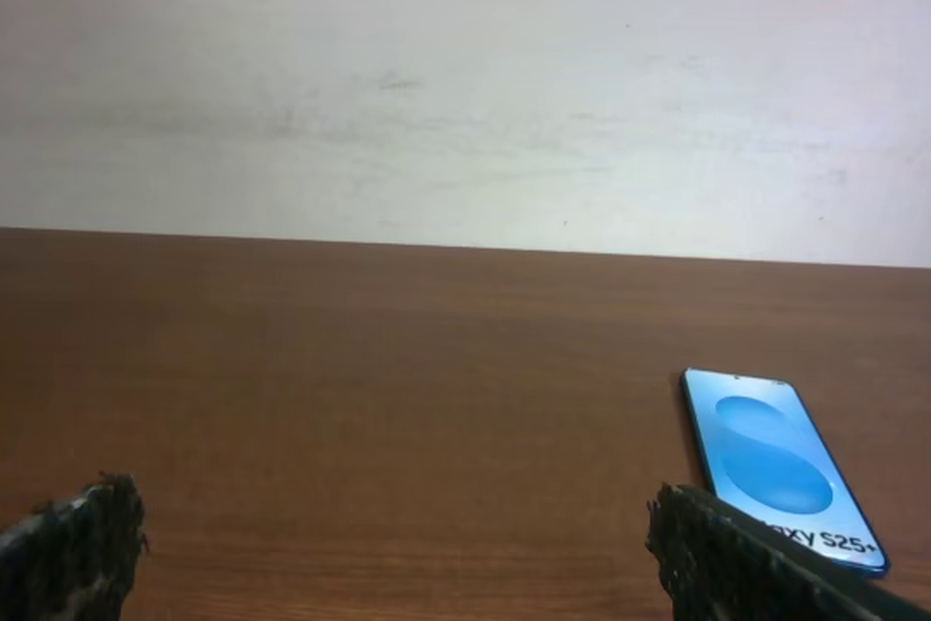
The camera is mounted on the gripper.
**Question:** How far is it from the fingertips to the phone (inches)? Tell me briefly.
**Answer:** approx 12.8in

